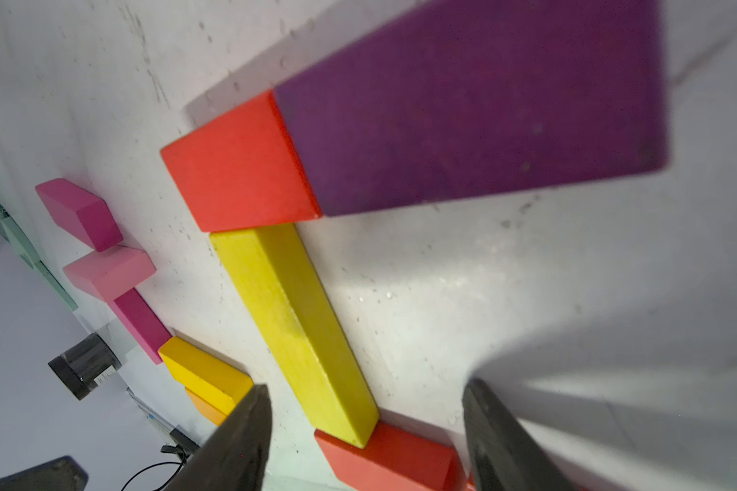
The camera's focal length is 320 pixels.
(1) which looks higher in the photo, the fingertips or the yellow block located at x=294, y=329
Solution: In the photo, the yellow block located at x=294, y=329 appears higher than the fingertips.
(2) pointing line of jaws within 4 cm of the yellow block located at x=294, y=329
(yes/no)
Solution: yes
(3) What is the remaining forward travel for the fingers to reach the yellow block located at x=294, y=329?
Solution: The yellow block located at x=294, y=329: 18 mm.
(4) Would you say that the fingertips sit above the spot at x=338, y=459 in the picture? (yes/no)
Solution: Yes.
